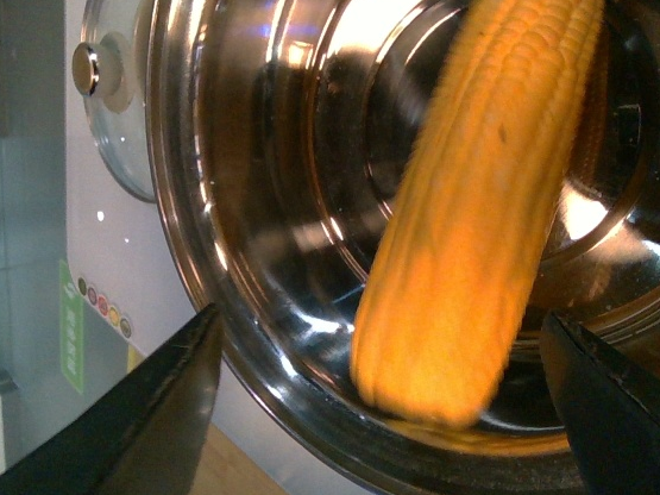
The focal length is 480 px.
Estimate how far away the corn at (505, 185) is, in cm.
15.5
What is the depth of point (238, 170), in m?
0.225
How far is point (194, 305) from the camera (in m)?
0.209
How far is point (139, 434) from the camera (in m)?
0.067
